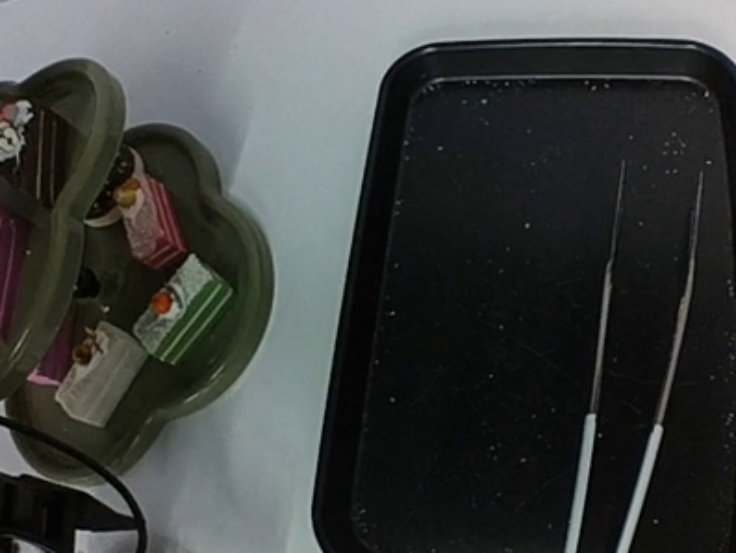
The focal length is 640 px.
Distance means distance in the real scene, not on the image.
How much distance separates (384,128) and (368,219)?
0.067 metres

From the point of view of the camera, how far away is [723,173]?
1.139 feet

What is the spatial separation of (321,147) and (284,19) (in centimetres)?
14.6

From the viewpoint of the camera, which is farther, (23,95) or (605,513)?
(23,95)

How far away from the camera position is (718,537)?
0.917 feet

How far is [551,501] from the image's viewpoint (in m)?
0.316

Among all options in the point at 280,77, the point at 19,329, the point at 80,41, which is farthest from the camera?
the point at 80,41

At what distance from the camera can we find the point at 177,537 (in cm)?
37.6

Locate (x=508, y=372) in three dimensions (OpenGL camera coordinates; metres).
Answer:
(0.079, -0.053, -0.348)

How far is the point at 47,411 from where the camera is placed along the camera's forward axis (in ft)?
1.434

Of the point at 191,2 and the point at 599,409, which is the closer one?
the point at 599,409

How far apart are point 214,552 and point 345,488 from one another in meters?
0.100

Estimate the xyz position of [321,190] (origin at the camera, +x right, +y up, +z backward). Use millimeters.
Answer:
(-32, 59, -433)

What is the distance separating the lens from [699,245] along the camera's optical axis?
33.8cm

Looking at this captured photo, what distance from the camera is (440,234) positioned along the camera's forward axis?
39.2 centimetres

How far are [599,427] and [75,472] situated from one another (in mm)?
347

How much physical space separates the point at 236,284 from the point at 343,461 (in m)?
0.140

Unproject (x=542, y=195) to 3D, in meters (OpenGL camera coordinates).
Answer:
(0.107, 0.050, -0.381)

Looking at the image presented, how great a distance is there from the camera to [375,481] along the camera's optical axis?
35.0 centimetres

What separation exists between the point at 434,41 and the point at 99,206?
0.280 m

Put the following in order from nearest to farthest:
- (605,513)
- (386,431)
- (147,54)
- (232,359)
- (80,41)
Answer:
(605,513) → (386,431) → (232,359) → (147,54) → (80,41)

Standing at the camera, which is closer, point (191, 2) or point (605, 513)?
point (605, 513)

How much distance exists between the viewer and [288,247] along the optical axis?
1.394ft
